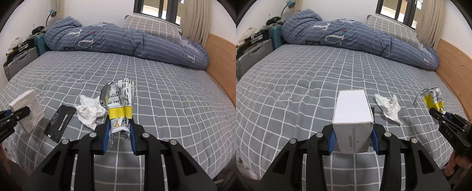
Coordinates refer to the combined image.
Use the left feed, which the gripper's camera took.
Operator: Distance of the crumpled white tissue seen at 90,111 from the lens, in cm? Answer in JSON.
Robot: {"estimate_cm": 22}
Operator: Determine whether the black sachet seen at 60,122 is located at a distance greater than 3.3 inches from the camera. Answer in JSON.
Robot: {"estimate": true}
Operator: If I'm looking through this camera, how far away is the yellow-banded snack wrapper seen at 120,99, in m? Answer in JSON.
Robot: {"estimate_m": 0.11}
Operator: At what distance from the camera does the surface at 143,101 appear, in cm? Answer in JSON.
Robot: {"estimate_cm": 29}
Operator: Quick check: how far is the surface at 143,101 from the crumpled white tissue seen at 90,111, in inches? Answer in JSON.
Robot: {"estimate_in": 7}
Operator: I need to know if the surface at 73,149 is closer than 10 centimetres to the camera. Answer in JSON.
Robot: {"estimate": true}
